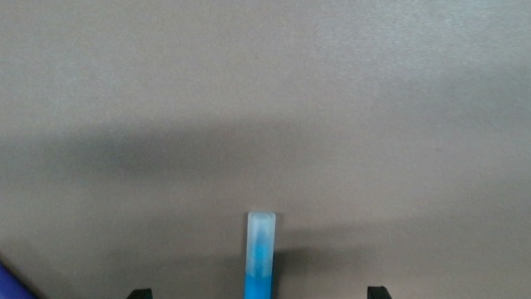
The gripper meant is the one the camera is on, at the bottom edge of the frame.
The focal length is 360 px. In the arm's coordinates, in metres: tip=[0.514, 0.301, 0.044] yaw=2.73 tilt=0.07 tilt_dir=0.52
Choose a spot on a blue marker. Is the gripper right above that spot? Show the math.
Blue marker: pixel (262, 223)
Where the gripper would land: (267, 259)
Error right in the image ≈ -0.003 m
Error up in the image ≈ 0.018 m
Image right, in the arm's axes = (cos(yaw), sin(yaw)) = (cos(2.73), sin(2.73)) = (-0.916, 0.400)
Image up, in the arm's axes = (-sin(yaw), cos(yaw)) = (-0.400, -0.916)
Move = error right × image right + error up × image up = -0.003 × (-0.916, 0.400) + 0.018 × (-0.400, -0.916) = (-0.004, -0.018) m
Target = tip + move = (0.514, 0.301) + (-0.004, -0.018) = (0.510, 0.283) m
Distance to move = √((-0.004)² + (-0.018)²) = 0.018 m
Lined up (within 0.02 m)? 0.018 < 0.02, so yes
